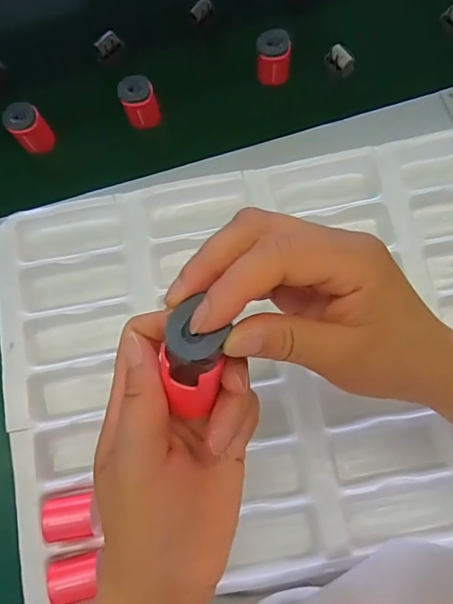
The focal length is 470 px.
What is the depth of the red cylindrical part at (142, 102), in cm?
42.8
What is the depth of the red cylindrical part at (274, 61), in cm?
42.9
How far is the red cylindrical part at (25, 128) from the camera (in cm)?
42.8
